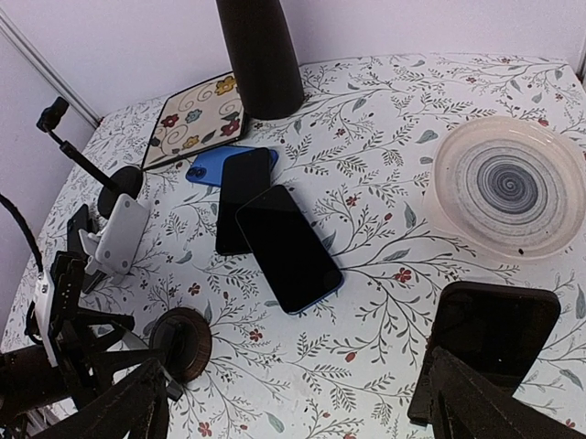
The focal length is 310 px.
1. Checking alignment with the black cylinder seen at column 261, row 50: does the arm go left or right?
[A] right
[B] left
[B] left
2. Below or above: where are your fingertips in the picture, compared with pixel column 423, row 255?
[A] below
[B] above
[A] below
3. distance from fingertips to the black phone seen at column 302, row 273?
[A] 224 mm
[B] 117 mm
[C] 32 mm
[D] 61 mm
[A] 224 mm
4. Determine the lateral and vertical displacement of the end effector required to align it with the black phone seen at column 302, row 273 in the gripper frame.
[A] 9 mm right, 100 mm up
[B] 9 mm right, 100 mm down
[B] 9 mm right, 100 mm down
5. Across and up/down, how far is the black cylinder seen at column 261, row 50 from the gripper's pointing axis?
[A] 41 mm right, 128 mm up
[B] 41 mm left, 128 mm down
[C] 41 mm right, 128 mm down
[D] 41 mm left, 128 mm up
[D] 41 mm left, 128 mm up
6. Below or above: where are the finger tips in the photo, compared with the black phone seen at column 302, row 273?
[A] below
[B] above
[A] below
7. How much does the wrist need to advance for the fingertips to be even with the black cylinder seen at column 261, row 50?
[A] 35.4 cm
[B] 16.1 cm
[A] 35.4 cm
